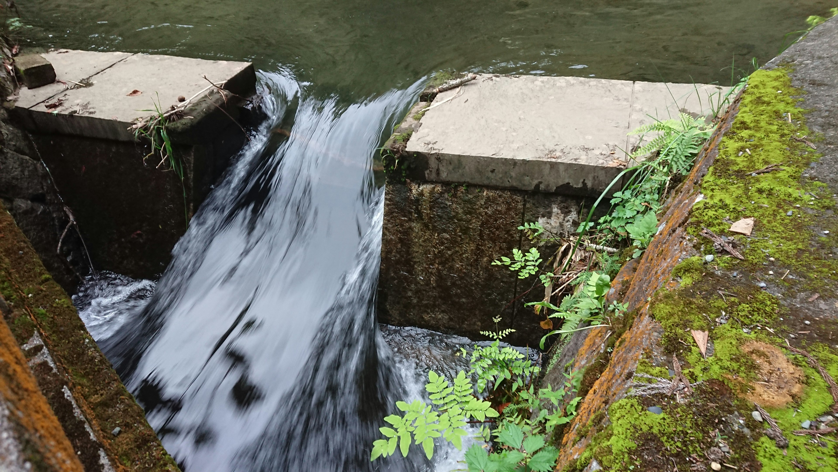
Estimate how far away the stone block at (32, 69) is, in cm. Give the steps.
Edge pixels: (19, 75), (52, 65)
Physical size ≈ 29.0 cm
Size in pixels = √((52 − 19)² + (75 − 65)²) = 34 px
Focal length ≈ 470 px
Depth = focal length × physical size / size in pixels = 470 × 29.0 / 34 = 400.9 cm
